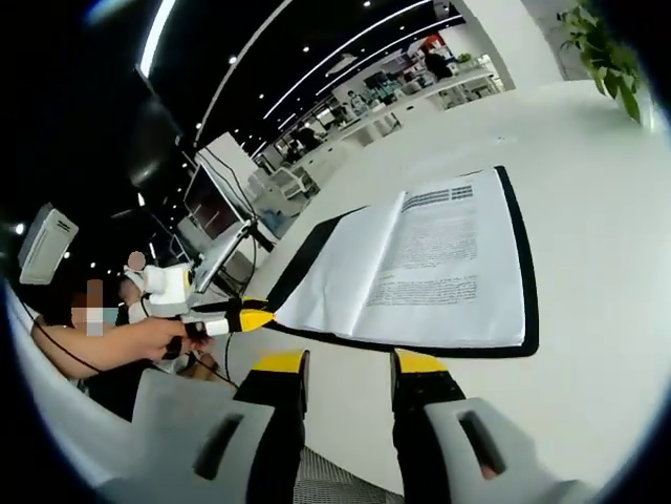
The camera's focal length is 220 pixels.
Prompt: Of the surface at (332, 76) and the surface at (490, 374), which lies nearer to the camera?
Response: The surface at (490, 374)

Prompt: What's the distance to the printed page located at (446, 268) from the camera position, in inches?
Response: 9.0 in

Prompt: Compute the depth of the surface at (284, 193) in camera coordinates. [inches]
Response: 132.1 in

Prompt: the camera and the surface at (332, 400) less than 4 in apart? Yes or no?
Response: No

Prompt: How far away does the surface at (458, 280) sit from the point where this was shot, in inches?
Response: 8.1 in

